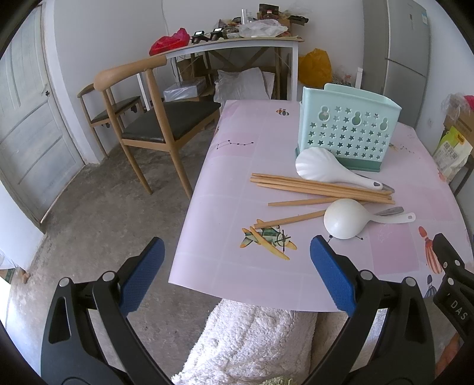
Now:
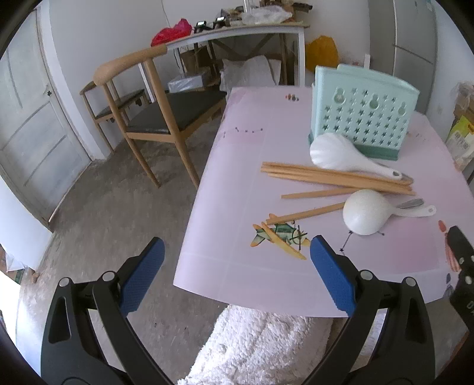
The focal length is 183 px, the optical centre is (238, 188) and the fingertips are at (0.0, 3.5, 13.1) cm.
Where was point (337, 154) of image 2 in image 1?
[321, 167]
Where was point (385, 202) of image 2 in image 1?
[364, 210]
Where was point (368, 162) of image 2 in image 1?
[350, 174]
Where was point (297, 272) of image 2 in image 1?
[281, 271]
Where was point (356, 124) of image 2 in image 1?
[339, 139]
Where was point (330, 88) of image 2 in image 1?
[315, 107]
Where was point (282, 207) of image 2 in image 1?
[269, 213]
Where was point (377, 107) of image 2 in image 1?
[360, 123]
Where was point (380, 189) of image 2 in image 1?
[360, 198]
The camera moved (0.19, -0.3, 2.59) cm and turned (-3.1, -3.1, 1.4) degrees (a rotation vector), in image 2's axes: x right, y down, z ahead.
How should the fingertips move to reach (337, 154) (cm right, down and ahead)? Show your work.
Same point in image 1: (321, 167)
Lens distortion: too large to triangulate
Estimated depth ≈ 22.3 cm
Right of the camera ≈ 13.8 cm
Down from the camera ≈ -4.7 cm
Offset = (right, down, depth) − fingertips = (13.8, -4.7, 22.3) − (0.0, 3.5, 13.1) = (13.8, -8.2, 9.2) cm
Is that point where the fingertips would close? no
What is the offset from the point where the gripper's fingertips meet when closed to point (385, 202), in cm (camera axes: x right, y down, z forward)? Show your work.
Same point in image 1: (364, 210)
Lens distortion: too large to triangulate
Estimated depth ≈ 16.1 cm
Right of the camera ≈ 17.3 cm
Down from the camera ≈ 1.6 cm
Offset = (right, down, depth) − fingertips = (17.3, 1.6, 16.1) − (0.0, 3.5, 13.1) = (17.3, -1.9, 3.0) cm
Is that point where the fingertips would close? no
